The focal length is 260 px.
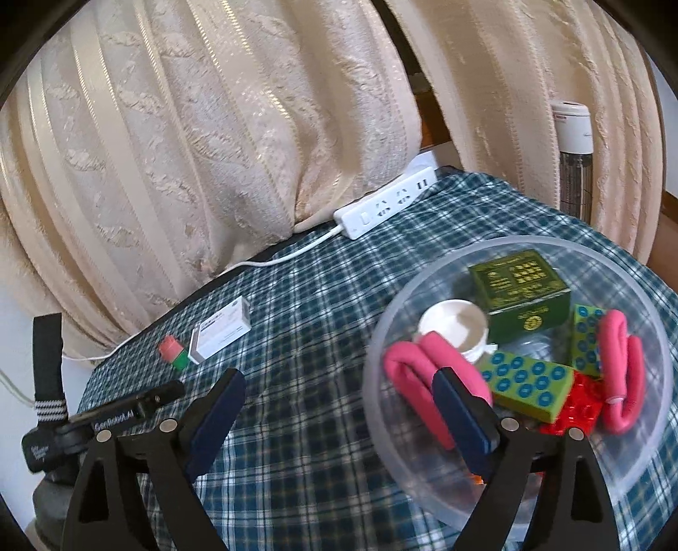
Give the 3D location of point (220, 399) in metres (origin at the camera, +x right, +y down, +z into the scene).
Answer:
(-0.044, 0.037, 0.085)

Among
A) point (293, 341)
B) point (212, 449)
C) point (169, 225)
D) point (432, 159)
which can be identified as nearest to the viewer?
point (212, 449)

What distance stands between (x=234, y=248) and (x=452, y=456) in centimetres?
47.2

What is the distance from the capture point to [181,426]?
0.07m

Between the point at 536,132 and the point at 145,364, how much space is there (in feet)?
2.69

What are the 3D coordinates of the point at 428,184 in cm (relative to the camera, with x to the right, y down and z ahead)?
(14.2, -18.6, 37.9)

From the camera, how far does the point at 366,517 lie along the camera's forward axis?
0.12m

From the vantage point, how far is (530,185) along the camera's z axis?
35.9 cm

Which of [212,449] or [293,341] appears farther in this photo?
[293,341]

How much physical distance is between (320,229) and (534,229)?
333mm

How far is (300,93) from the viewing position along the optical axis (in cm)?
32.6

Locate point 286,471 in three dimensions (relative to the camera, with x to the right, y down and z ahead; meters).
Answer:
(-0.041, 0.129, 0.162)

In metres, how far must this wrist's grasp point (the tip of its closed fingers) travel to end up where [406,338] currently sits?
0.08

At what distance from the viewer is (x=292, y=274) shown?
0.37m

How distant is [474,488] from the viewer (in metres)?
0.11

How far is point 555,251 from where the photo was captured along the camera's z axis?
0.539ft

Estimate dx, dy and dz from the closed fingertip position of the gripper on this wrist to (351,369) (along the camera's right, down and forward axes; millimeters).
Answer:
(8, 22, 80)

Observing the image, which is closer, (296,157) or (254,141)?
(254,141)

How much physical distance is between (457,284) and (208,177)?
35.0cm

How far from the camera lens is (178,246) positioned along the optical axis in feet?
1.42

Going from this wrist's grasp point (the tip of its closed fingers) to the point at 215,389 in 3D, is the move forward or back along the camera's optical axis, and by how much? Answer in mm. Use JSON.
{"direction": "back", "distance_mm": 40}

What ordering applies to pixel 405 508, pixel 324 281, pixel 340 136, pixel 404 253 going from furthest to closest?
pixel 340 136 > pixel 324 281 > pixel 404 253 > pixel 405 508

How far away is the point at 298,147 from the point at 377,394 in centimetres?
37.6

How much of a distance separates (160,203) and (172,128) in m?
0.14

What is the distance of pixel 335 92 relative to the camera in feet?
0.94

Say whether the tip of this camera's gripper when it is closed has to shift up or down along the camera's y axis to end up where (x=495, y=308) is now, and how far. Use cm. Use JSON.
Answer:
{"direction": "up", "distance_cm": 3.0}

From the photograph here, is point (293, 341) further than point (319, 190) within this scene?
No
